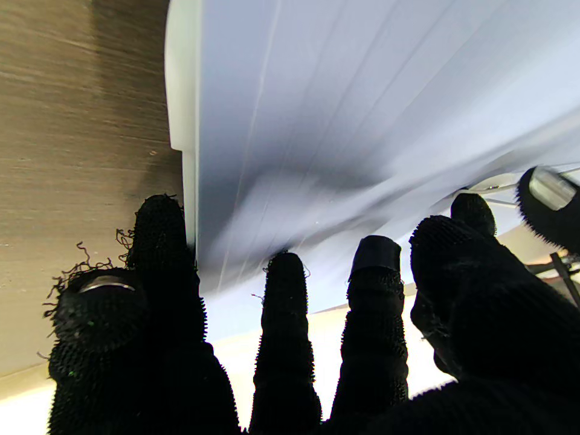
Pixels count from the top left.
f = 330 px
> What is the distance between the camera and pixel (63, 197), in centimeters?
About 10.4 centimeters from the camera.
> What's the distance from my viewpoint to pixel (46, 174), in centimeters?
Around 9.3 centimeters.
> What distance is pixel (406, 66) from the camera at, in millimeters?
It's about 70 millimeters away.
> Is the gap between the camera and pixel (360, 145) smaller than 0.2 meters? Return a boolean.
True
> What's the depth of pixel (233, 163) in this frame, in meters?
Pixel (233, 163) sits about 0.078 meters away.
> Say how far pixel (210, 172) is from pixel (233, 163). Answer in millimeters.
Best guess: 6 millimeters.
